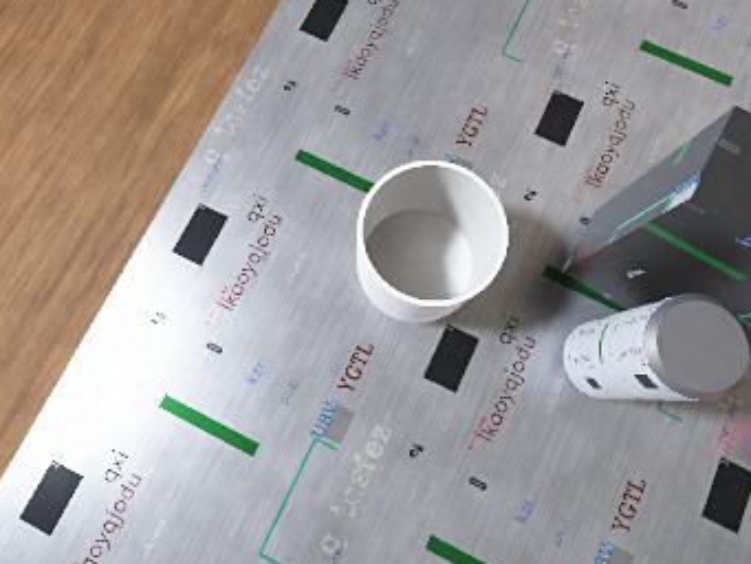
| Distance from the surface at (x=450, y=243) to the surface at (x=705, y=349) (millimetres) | 187 |
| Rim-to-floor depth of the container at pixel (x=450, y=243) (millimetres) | 90 |
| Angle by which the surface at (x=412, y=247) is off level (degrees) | 0 |
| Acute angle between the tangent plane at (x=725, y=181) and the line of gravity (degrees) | 90 |
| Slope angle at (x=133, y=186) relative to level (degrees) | 0 |
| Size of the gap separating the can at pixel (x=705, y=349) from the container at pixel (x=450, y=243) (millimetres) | 73 |
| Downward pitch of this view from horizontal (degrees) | 80 |
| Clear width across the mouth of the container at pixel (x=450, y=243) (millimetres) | 82 |
